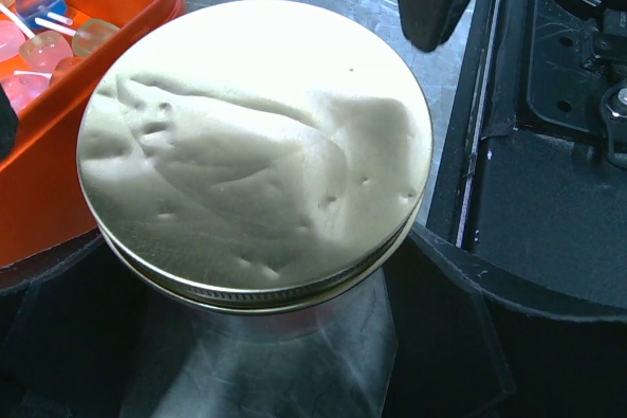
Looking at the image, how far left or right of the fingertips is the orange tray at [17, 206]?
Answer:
left 69 millimetres
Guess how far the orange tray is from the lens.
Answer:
114 millimetres
